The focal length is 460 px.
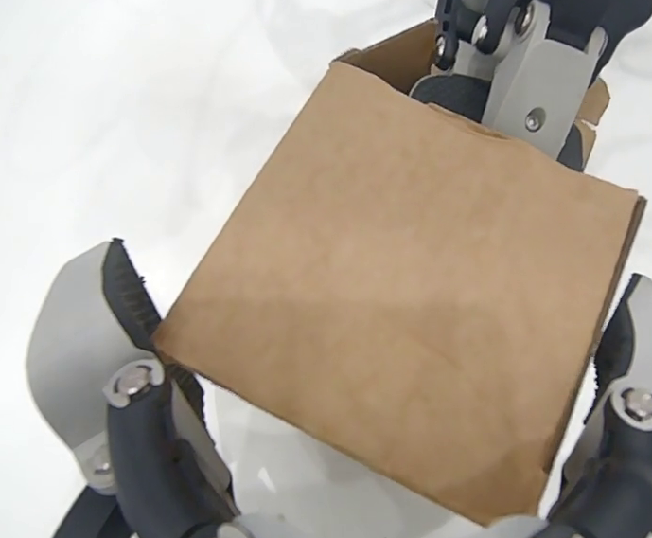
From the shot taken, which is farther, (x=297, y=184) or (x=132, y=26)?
(x=132, y=26)

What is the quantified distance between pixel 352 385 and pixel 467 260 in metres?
0.035

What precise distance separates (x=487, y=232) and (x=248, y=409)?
0.112 metres

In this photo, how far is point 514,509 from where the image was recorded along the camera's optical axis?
0.265 ft

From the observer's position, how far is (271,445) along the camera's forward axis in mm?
163

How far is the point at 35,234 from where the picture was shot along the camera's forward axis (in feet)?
0.649

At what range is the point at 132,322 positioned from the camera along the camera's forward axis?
93 mm

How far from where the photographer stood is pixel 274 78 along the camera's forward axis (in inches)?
8.49

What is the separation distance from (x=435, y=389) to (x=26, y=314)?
167 mm

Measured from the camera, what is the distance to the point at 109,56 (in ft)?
0.744

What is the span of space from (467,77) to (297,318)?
0.309ft

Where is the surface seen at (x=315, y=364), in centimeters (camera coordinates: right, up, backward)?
(-0.2, -1.9, -9.1)

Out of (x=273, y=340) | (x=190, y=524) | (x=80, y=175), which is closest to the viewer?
(x=190, y=524)

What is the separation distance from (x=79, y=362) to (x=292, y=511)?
10.1 centimetres

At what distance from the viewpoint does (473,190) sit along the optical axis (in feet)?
0.325

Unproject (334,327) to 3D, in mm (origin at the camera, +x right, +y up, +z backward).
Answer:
(2, -12, -93)

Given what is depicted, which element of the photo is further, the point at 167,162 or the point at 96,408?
the point at 167,162

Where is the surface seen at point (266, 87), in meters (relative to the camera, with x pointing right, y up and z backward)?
(-0.028, 0.084, -0.214)

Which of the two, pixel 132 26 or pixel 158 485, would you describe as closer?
pixel 158 485

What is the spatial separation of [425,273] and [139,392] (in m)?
0.058

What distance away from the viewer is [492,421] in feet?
0.278

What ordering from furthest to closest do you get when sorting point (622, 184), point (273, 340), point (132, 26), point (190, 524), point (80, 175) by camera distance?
point (132, 26) > point (80, 175) > point (622, 184) > point (273, 340) > point (190, 524)

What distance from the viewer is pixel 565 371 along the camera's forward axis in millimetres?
87
